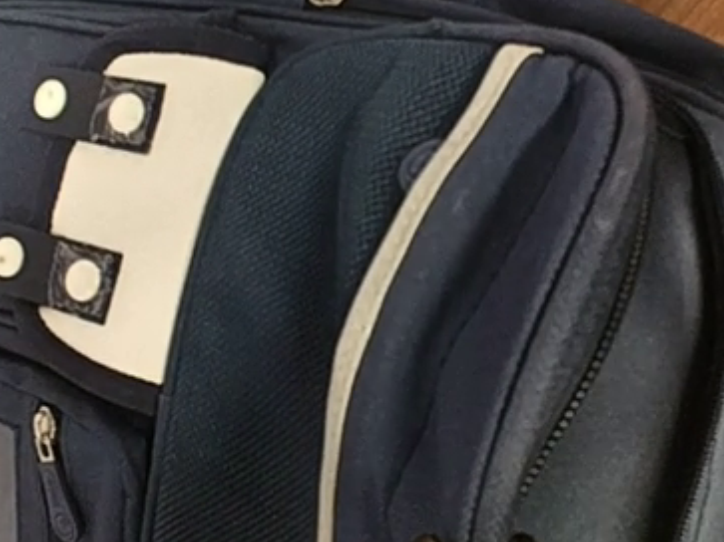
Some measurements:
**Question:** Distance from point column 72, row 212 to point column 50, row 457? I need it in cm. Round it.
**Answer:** From point column 50, row 457 to point column 72, row 212 it is 9 cm.

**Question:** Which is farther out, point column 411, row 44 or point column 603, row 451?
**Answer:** Between point column 411, row 44 and point column 603, row 451, the one lying at greater depth is point column 411, row 44.

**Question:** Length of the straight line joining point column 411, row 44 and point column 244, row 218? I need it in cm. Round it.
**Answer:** The real-world distance between point column 411, row 44 and point column 244, row 218 is approximately 8 cm.

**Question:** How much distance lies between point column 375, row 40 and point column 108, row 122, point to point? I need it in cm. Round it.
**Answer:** The Euclidean distance from point column 375, row 40 to point column 108, row 122 measures 10 cm.

